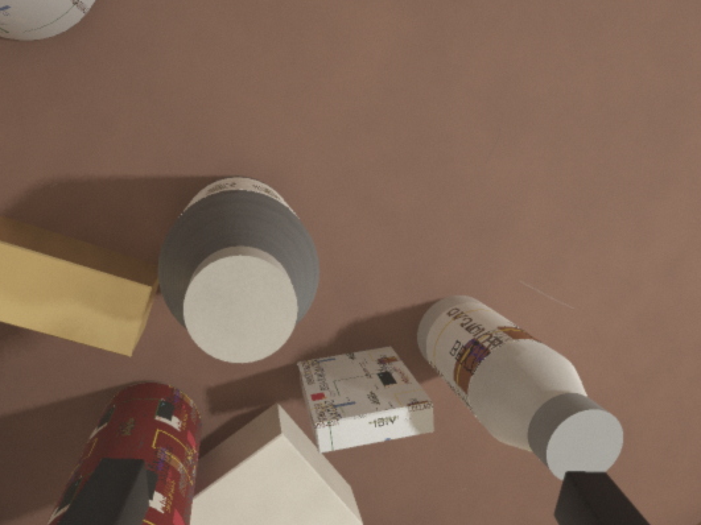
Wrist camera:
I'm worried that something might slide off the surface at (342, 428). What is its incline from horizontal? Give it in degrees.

1 degree

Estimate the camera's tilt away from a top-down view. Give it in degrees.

17 degrees

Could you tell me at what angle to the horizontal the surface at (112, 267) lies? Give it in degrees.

90 degrees

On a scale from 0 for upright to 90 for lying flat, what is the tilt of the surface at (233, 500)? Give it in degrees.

90 degrees

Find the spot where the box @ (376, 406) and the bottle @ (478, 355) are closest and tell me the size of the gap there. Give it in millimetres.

16mm

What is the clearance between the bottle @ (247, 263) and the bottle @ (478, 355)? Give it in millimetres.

86mm

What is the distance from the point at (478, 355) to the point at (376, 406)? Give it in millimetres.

51mm

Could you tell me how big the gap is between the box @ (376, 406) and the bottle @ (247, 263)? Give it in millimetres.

53mm

